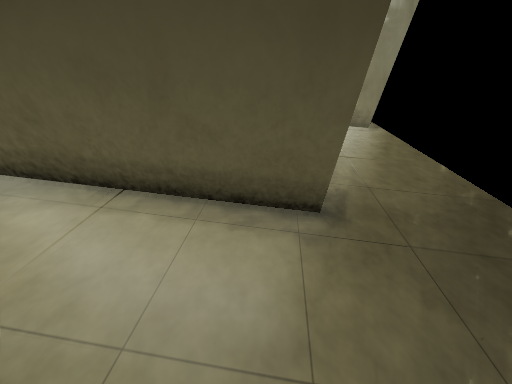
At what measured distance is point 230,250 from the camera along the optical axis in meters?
0.902

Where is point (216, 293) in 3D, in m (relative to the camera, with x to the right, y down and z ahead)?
(-0.159, 0.409, 0.730)

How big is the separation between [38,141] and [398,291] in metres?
2.132

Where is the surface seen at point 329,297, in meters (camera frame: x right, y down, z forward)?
(0.301, 0.432, 0.741)

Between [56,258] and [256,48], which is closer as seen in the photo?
[256,48]

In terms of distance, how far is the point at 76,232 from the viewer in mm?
943

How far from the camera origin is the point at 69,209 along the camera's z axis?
108.0 cm

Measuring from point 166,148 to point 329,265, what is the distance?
1.073 meters

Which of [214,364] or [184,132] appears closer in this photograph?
[214,364]

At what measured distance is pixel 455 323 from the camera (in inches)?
27.04

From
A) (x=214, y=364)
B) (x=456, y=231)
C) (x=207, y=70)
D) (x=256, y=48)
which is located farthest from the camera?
(x=456, y=231)

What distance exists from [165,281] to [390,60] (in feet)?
11.910

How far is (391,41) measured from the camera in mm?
2425

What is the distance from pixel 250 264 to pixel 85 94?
1198 millimetres

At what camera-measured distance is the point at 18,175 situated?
1319 millimetres

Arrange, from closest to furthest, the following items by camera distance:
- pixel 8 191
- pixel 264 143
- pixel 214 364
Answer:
1. pixel 214 364
2. pixel 264 143
3. pixel 8 191

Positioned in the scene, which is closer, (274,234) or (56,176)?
(274,234)

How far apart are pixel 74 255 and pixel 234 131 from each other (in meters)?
0.952

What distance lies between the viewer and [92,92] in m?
0.921

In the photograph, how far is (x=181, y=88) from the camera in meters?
0.860

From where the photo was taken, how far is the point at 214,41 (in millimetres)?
745

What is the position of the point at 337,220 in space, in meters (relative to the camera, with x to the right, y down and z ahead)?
(0.506, 0.177, 1.125)

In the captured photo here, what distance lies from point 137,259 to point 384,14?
1.389 meters
